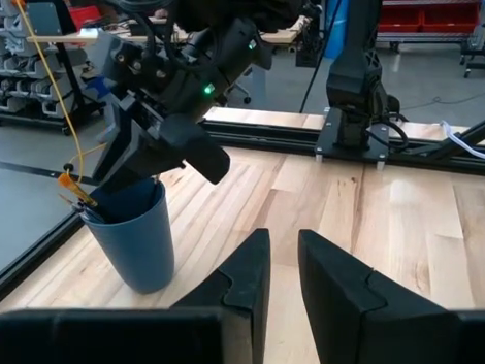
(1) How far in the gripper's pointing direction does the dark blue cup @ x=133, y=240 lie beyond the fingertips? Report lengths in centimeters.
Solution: Measured along the approach axis, the fingertips are short of the dark blue cup @ x=133, y=240 by 19.8 cm.
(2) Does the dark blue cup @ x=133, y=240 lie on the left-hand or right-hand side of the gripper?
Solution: For alignment with the dark blue cup @ x=133, y=240, the direction of travel is left.
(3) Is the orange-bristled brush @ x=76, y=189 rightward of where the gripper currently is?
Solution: No.
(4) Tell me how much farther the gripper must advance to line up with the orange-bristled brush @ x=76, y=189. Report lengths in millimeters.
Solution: Moving straight along its axis, the tool tip reaches the level of the orange-bristled brush @ x=76, y=189 after 211 mm.
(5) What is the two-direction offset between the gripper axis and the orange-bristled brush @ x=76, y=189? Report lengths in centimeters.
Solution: The sideways and vertical offset from the gripper's axis to the orange-bristled brush @ x=76, y=189 is 18.6 cm to the left and 5.7 cm down.
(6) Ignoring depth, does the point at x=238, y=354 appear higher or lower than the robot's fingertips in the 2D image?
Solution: In the 2D image, the point at x=238, y=354 appears lower than the robot's fingertips.
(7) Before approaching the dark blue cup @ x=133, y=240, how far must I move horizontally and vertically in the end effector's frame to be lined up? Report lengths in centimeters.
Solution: The sideways and vertical offset from the gripper's axis to the dark blue cup @ x=133, y=240 is 13.1 cm to the left and 10.7 cm down.
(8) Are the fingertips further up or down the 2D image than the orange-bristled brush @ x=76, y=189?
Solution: In the 2D image, the fingertips appear further down.
